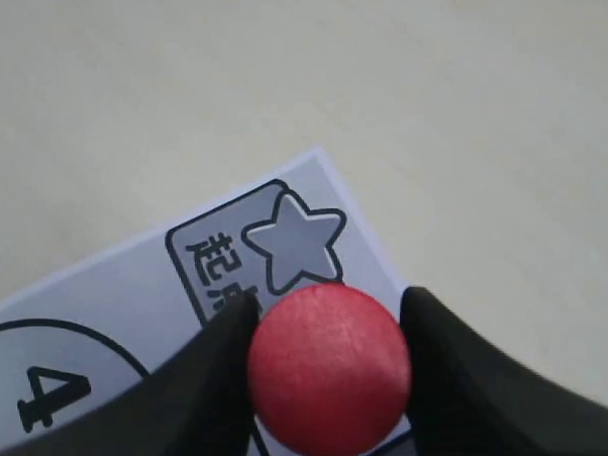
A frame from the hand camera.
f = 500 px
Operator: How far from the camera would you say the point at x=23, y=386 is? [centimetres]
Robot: 16.4cm
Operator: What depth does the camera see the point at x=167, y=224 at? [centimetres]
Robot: 18.2cm
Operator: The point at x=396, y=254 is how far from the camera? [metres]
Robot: 0.178m
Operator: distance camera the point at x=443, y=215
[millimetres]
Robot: 184mm
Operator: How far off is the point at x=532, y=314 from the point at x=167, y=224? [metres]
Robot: 0.132m
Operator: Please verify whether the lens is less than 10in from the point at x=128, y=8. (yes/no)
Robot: yes
